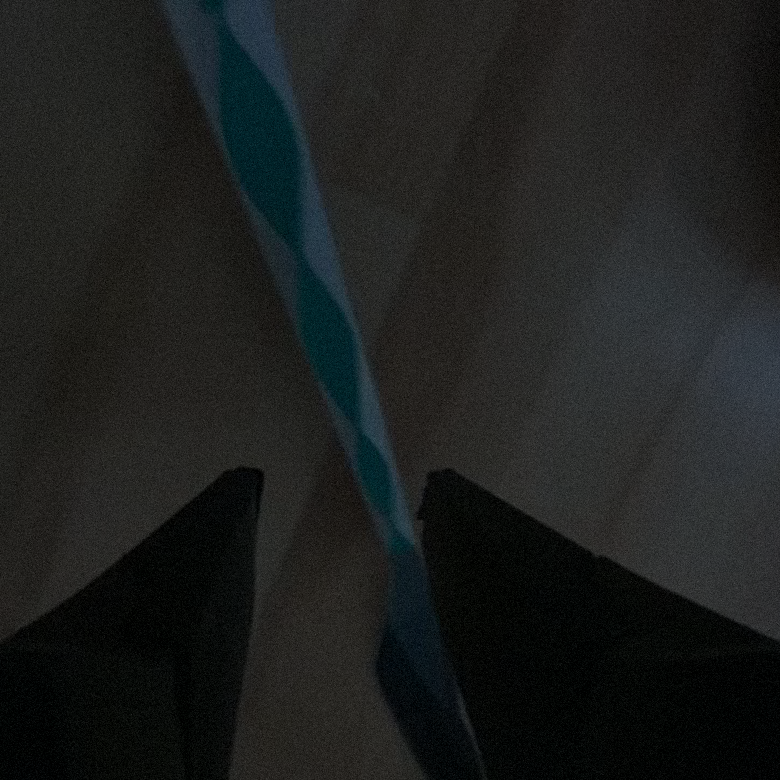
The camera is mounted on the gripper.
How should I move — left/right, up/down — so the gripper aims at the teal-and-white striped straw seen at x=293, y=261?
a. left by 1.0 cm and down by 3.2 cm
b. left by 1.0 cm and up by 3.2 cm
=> b. left by 1.0 cm and up by 3.2 cm
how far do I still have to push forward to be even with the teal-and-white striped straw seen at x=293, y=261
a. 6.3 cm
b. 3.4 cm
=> b. 3.4 cm
